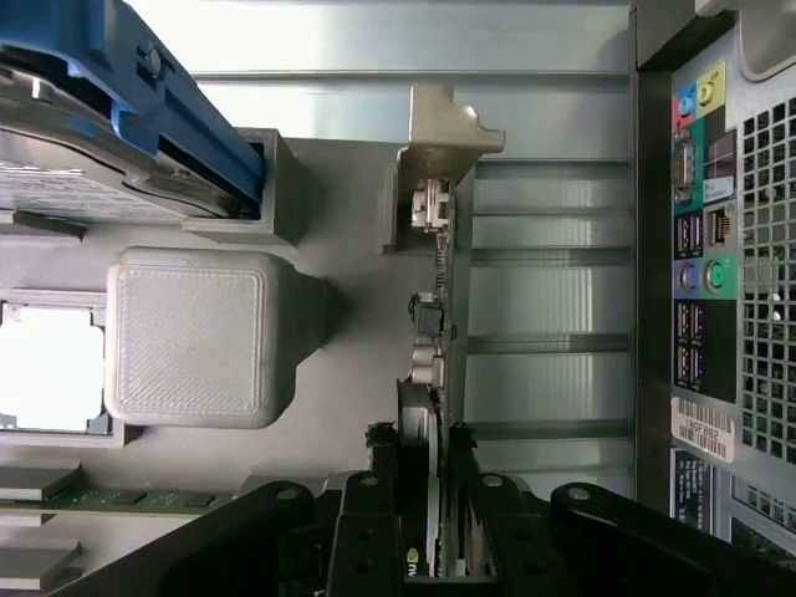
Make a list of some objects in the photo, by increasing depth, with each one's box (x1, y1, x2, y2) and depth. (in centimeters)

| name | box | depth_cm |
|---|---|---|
| grey plastic holder | [106, 248, 327, 429] | 7.8 |
| grey plastic holder | [182, 128, 308, 246] | 18.9 |
| grey plastic holder | [0, 289, 139, 449] | 20.4 |

